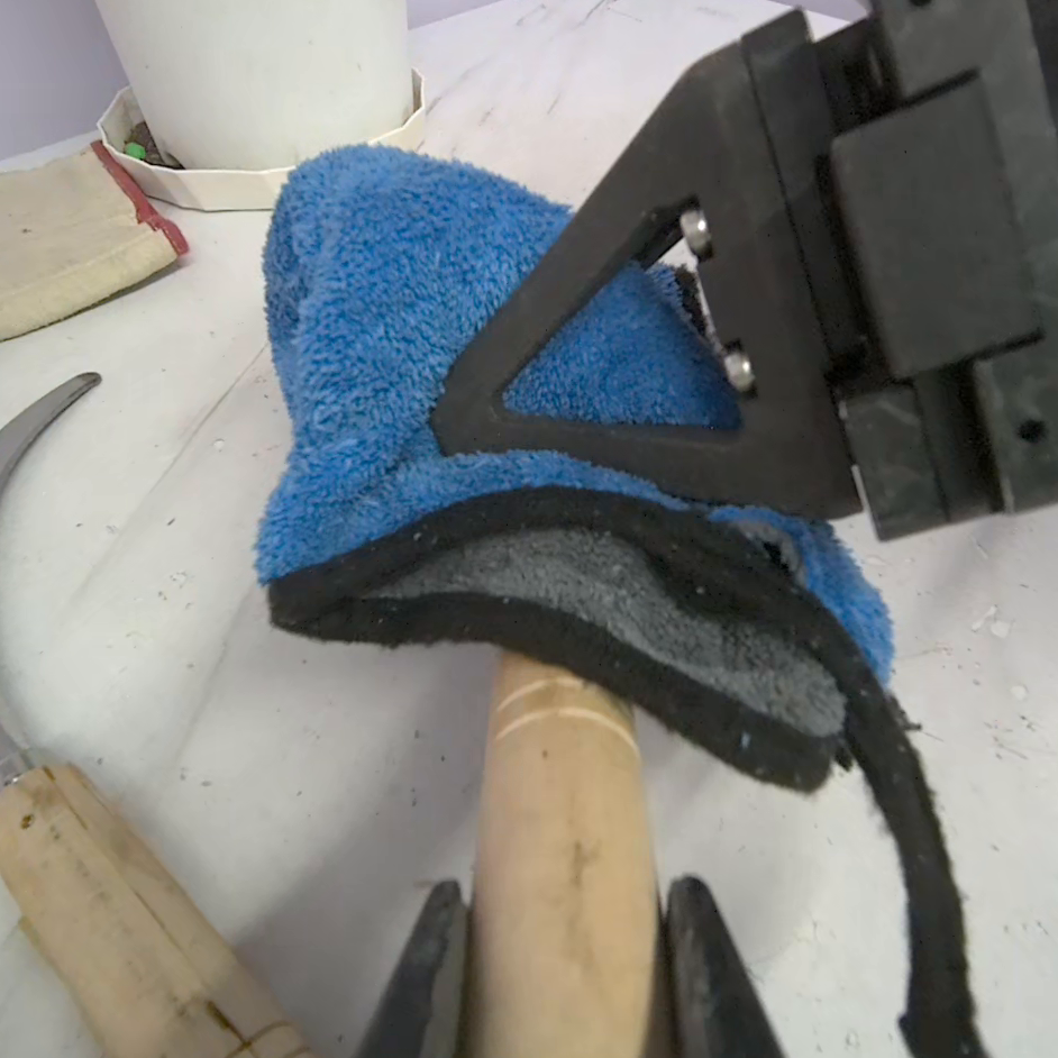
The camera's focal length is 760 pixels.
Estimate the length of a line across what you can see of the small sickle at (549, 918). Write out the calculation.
Actual size ≈ 2.0 cm
Opposite edges: (472, 914), (659, 926)
Apparent size = √((659 - 472)² + (926 - 914)²) = 187 px
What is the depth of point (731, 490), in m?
0.125
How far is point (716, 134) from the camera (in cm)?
10.8
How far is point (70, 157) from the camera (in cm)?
37.9
